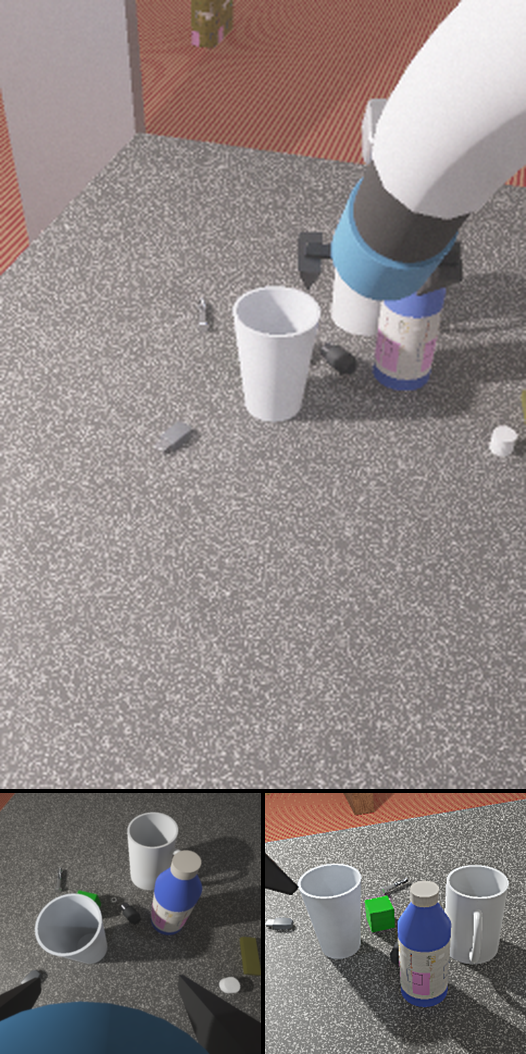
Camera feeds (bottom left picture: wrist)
- Which way is the bottle from the hand, and how far along each of the hand's axes, in meters? Positive means right and up and forward.
= [+0.070, +0.049, +0.111]
- What is the remaining forward travel for the fingers to reach the mug at (x=151, y=857), in meters?
= 0.187
- Tell me how to nudge the arm so it's aiming right at the plug at (x=130, y=913). Measure in meters. Count right and up as positive.
= [+0.020, +0.007]
- How far should the end effector advance along its axis to be level with the cup at (x=72, y=929), in meters?
= 0.181
- What is the two-direction offset between the gripper axis and the cap, in meters? Count right and up as positive.
= [+0.162, -0.085]
- how far forward along the tool axis is the block at (x=250, y=956) relative to the finger tips
Measure in meters.
= 0.163
- Forward distance along the tool axis, fingertips to the cap, in meters?
= 0.134
